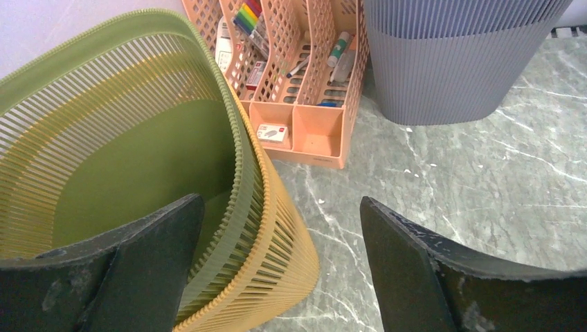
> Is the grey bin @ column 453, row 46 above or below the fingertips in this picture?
above
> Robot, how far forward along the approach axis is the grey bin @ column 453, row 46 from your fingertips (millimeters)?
~248 millimeters
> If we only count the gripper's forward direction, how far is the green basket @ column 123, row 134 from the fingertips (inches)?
~6.1 inches
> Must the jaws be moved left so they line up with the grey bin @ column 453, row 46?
nope
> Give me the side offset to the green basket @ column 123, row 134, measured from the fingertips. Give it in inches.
left 7.2 inches
